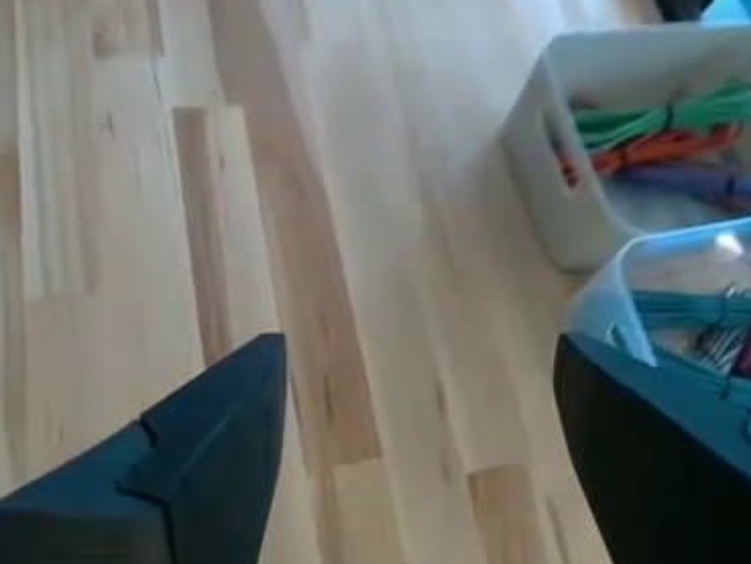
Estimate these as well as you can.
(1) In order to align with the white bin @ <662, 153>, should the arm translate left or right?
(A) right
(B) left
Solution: (A) right
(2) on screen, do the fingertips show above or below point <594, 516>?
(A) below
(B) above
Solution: (B) above
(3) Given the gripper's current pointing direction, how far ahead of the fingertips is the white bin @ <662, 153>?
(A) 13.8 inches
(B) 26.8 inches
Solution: (A) 13.8 inches
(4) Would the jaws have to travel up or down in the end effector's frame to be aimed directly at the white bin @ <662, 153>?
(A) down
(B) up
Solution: (A) down
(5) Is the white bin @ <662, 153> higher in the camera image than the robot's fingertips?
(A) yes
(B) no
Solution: (A) yes
